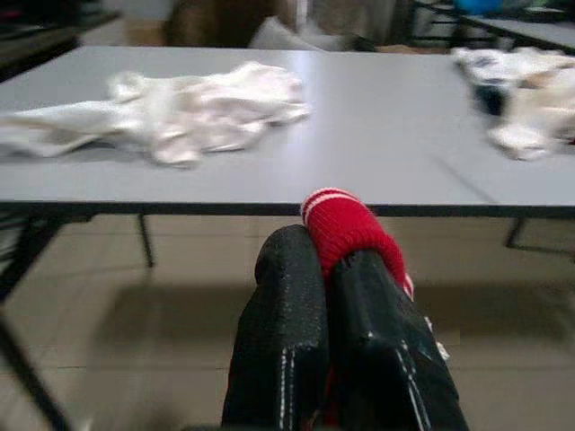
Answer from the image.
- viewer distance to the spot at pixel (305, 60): 85 cm.
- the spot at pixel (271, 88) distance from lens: 53 cm.
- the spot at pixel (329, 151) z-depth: 44 cm.
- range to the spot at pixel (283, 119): 50 cm.
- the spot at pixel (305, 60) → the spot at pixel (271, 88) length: 37 cm.
